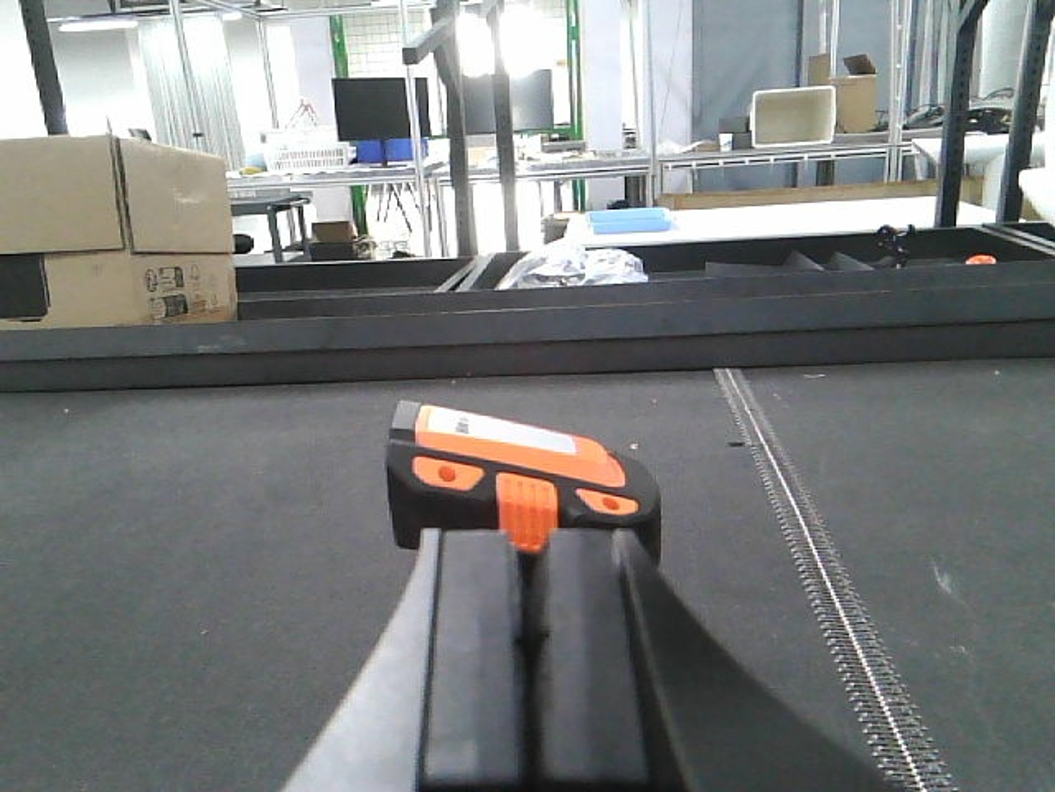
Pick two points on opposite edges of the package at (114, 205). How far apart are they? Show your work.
Actual span ~ 21.3 cm
Edge pixels: (112, 137), (119, 323)
Span in pixels = sqrt((119 - 112)**2 + (323 - 137)**2) = 186 px
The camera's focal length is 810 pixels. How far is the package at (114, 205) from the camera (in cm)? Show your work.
Depth = focal length * actual span / span in pixels = 810 * 21.3 / 186 = 92.8 cm
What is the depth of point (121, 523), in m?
0.63
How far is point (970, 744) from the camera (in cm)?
36.1
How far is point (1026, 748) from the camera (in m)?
0.36
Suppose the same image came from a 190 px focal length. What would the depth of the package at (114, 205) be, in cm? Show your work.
Depth = focal length * actual span / span in pixels = 190 * 21.3 / 186 = 21.8 cm
